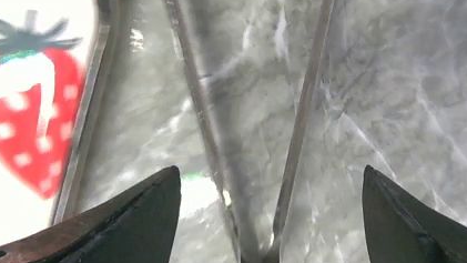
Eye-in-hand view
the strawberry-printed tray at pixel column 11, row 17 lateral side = left
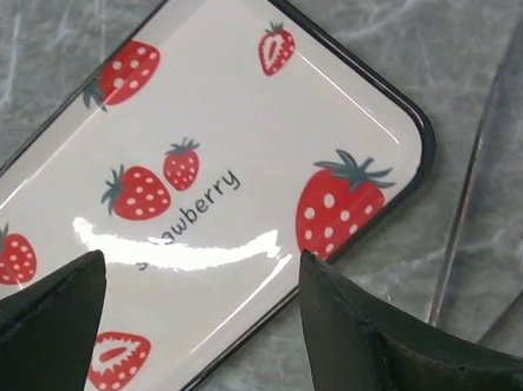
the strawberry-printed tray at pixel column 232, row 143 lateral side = right
